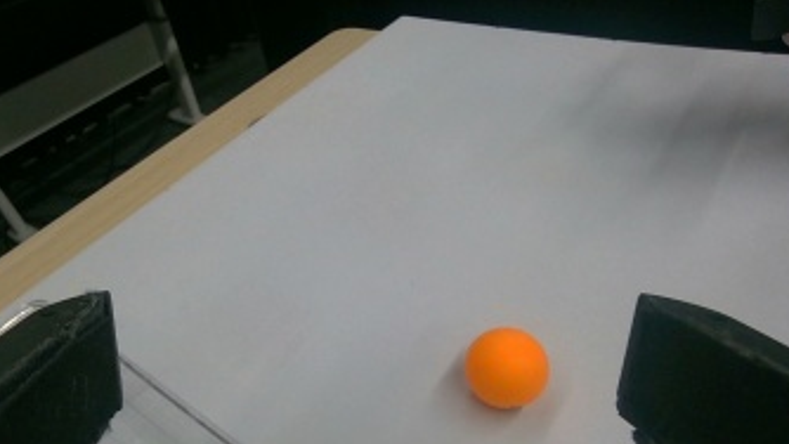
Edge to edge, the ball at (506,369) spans 40 millimetres.
